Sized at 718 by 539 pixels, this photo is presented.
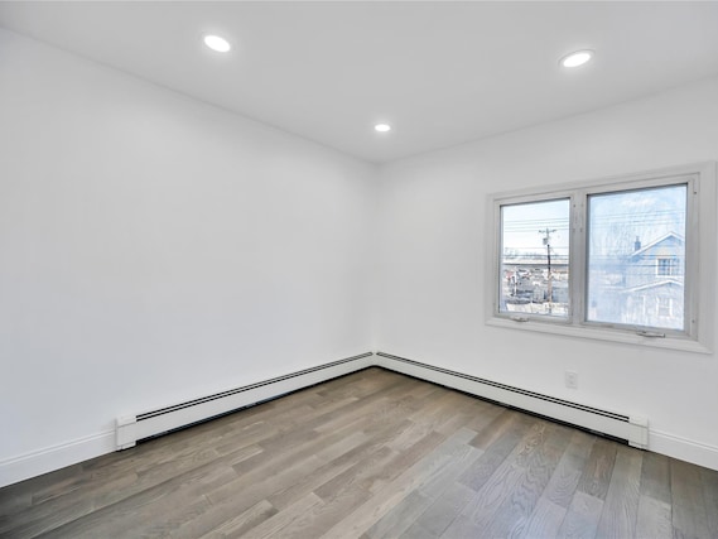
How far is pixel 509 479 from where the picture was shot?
2054 millimetres

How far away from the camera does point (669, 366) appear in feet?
7.51

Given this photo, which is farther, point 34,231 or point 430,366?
point 430,366

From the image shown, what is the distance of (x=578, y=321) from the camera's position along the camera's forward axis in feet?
8.94

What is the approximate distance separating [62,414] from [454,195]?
141 inches

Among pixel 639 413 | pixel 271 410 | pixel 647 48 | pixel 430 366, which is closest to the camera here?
pixel 647 48

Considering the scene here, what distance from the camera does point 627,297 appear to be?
8.22 feet

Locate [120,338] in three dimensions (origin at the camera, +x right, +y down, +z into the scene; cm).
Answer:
(-162, 48, 241)

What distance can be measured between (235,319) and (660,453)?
3355 mm

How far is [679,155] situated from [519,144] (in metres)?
1.16

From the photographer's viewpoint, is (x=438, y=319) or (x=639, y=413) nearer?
(x=639, y=413)

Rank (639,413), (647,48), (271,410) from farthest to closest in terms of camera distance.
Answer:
1. (271,410)
2. (639,413)
3. (647,48)

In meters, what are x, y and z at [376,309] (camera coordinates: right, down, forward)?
(0.24, 0.51, 4.31)

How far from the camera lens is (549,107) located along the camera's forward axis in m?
2.64

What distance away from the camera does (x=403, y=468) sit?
217 cm

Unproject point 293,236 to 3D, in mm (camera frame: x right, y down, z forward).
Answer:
(-645, -327, 3431)

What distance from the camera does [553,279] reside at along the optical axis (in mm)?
2916

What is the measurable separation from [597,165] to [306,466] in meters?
3.09

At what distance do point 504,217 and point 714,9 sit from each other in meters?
1.85

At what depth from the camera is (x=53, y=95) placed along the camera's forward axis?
2166 mm

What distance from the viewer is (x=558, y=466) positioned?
7.11ft

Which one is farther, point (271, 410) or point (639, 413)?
point (271, 410)

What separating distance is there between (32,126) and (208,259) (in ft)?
4.17
